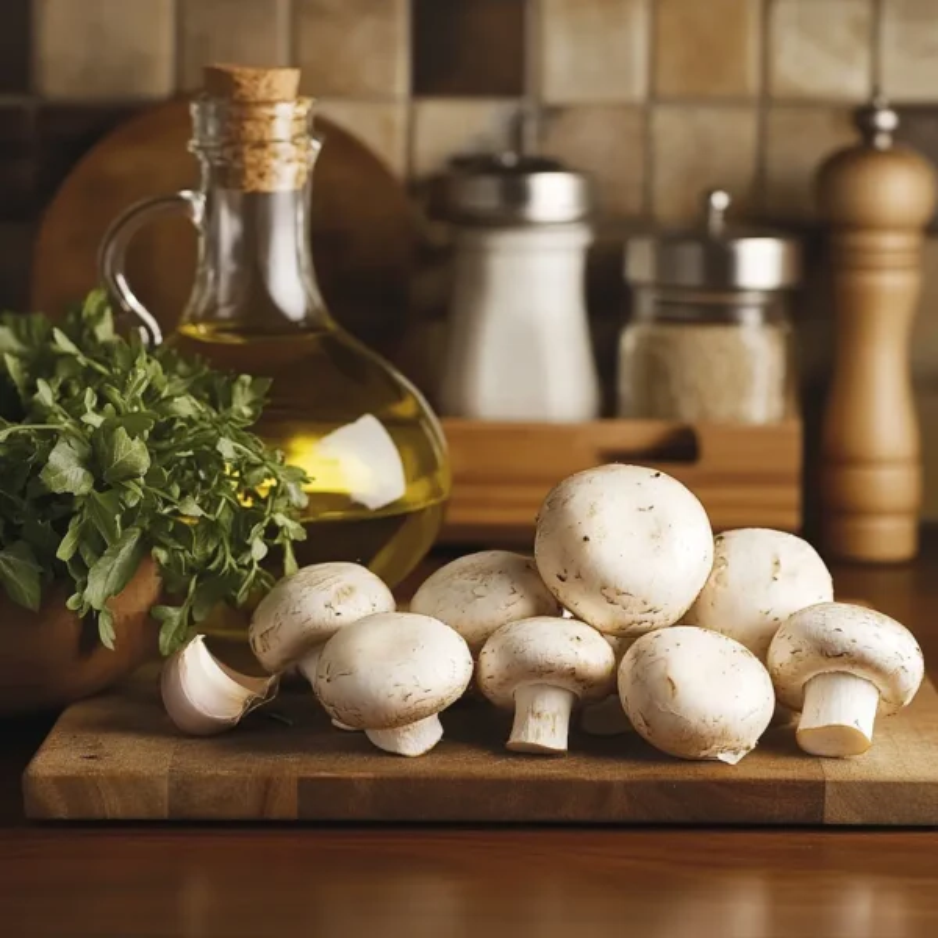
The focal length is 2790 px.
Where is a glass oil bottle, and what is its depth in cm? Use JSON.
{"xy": [294, 333], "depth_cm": 111.7}
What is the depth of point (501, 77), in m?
1.396
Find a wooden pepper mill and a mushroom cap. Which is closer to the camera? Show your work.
Wooden pepper mill: pixel (874, 343), depth ≈ 132.6 cm
Mushroom cap: pixel (624, 547), depth ≈ 96.7 cm
Compare the depths: 96.7 < 132.6
Closer to the camera: mushroom cap
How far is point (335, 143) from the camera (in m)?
1.375
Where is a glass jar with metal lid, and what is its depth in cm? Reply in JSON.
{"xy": [708, 324], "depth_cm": 129.2}
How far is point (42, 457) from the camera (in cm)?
96.7
